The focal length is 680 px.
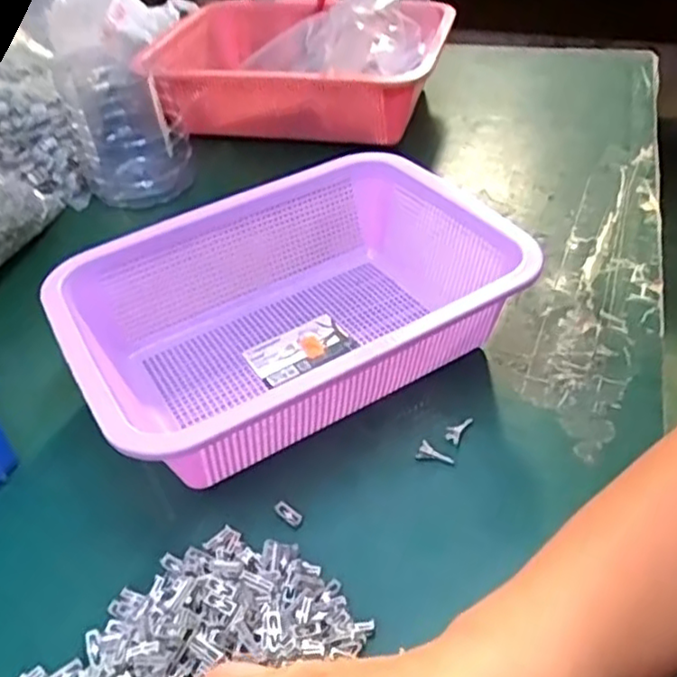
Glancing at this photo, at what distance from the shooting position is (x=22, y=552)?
1.188ft

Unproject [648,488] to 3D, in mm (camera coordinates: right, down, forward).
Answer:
(132, 64, 290)

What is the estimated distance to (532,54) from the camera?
0.787m

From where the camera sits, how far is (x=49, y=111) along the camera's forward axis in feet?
1.973

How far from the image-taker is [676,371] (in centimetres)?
142.0

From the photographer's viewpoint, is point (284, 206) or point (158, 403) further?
point (284, 206)

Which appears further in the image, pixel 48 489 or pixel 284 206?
pixel 284 206

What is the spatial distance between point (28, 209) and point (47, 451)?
0.239 metres

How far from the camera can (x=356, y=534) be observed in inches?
13.72

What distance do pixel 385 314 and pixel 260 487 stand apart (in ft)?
0.547

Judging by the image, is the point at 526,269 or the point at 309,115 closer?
the point at 526,269

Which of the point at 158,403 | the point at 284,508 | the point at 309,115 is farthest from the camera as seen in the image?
the point at 309,115

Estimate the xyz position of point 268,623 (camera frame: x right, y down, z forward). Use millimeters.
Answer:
(-31, 127, 301)

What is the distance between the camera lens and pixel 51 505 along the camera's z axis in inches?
15.08

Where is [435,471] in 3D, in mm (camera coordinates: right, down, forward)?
(54, 74, 379)

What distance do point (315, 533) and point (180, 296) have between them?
0.200 metres

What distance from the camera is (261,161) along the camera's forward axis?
0.665 meters

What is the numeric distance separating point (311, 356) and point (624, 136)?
44.0cm

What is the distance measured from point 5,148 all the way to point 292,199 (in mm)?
288

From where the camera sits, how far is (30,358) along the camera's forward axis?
474 millimetres

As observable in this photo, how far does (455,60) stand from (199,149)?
1.047 ft

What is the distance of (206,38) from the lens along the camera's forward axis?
0.748 meters

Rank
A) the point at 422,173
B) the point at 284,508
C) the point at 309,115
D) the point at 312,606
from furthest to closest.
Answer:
1. the point at 309,115
2. the point at 422,173
3. the point at 284,508
4. the point at 312,606
